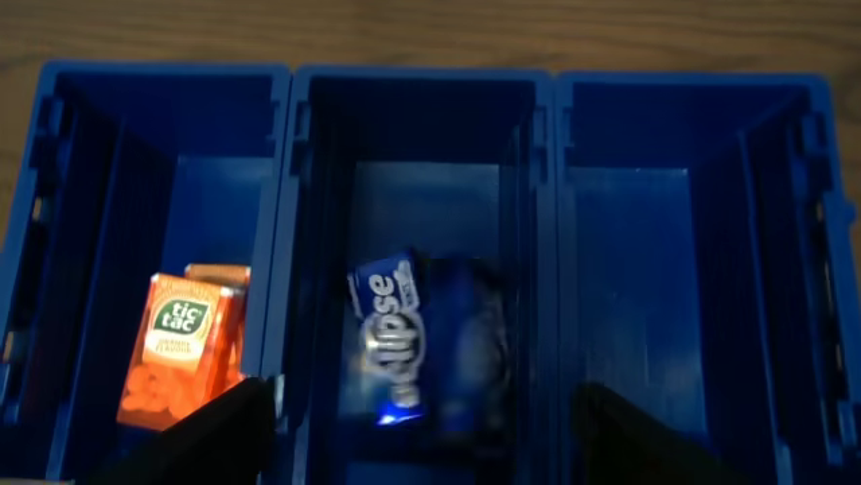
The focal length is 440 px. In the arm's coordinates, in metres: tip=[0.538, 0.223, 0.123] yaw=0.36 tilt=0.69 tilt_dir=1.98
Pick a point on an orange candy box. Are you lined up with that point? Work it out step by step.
Orange candy box: at (178, 346)
Spot straight below the gripper: (437, 358)
Offset right in the image ≈ -0.108 m
Offset up in the image ≈ 0.002 m
Image right, in the arm's axes = (cos(yaw), sin(yaw)) = (cos(0.36), sin(0.36)) = (0.936, 0.352)
Image up, in the arm's axes = (-sin(yaw), cos(yaw)) = (-0.352, 0.936)
Move = offset right × image right + offset up × image up = -0.108 × (0.936, 0.352) + 0.002 × (-0.352, 0.936) = (-0.102, -0.036) m
Target = tip + move = (0.538, 0.223) + (-0.102, -0.036) = (0.436, 0.187) m
Length of the move = √((-0.102)² + (-0.036)²) = 0.108 m
Lined up (within 0.02 m)? 0.108 ≥ 0.02, so no
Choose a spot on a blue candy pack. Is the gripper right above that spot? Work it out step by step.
Blue candy pack: at (409, 342)
Spot straight below the gripper: (437, 358)
Offset right in the image ≈ -0.012 m
Offset up in the image ≈ 0.007 m
Image right, in the arm's axes = (cos(yaw), sin(yaw)) = (cos(0.36), sin(0.36)) = (0.936, 0.352)
Image up, in the arm's axes = (-sin(yaw), cos(yaw)) = (-0.352, 0.936)
Move = offset right × image right + offset up × image up = -0.012 × (0.936, 0.352) + 0.007 × (-0.352, 0.936) = (-0.014, 0.002) m
Target = tip + move = (0.538, 0.223) + (-0.014, 0.002) = (0.524, 0.225) m
Length of the move = √((-0.014)² + 0.002²) = 0.014 m
Lined up (within 0.02 m)? 0.014 < 0.02, so yes
